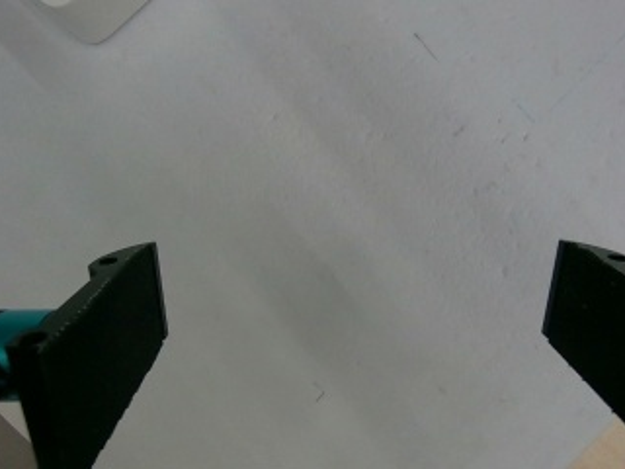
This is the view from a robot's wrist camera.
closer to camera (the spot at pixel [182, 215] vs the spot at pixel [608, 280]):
the spot at pixel [608, 280]
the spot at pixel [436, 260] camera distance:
18.2 centimeters
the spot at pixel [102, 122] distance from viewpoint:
17.4 centimeters
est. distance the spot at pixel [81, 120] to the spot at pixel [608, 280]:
18.7 centimeters
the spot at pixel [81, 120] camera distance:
17.4 centimeters
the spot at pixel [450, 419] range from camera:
18.2 centimeters
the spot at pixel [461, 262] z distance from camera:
18.2 centimeters
